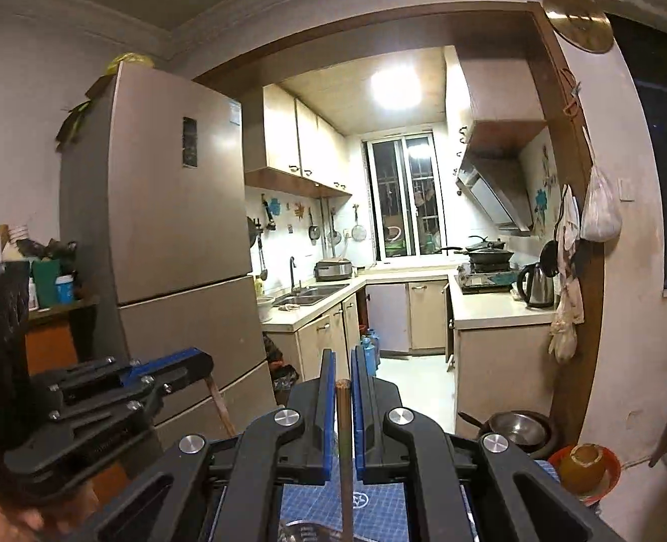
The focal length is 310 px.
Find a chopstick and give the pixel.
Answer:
[222, 410]

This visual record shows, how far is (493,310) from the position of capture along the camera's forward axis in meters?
1.338

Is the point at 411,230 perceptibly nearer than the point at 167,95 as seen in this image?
No

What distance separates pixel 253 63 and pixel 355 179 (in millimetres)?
2147

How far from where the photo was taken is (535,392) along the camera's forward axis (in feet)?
3.895

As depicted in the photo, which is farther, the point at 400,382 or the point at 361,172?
the point at 361,172

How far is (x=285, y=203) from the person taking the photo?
8.889 feet

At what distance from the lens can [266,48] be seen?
113.6 cm

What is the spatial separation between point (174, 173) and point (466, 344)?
132.2 centimetres

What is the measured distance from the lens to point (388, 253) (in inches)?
133.39

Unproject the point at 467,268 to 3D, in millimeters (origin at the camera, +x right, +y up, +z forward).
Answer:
(947, 21, 2061)

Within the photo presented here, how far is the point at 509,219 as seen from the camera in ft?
6.004

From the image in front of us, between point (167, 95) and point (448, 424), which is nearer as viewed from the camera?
point (167, 95)

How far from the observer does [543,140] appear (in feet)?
3.901

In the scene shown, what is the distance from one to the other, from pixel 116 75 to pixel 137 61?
0.117 meters

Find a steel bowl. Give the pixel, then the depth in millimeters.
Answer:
[518, 428], 1110 millimeters

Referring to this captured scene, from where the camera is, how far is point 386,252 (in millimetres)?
3395

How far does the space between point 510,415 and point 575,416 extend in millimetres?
339

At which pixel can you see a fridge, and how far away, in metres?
[166,234], 0.788 metres

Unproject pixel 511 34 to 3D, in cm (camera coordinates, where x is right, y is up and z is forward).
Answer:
(80.2, 108.6, 92.0)
